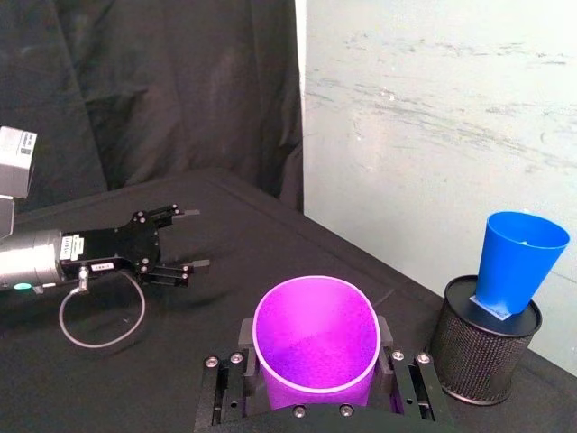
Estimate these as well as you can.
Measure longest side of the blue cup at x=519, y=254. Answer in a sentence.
My estimate is 9.3 cm.
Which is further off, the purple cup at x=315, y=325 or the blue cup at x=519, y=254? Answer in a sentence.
My answer is the blue cup.
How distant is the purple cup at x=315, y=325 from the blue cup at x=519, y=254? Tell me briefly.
21.8 cm or so.
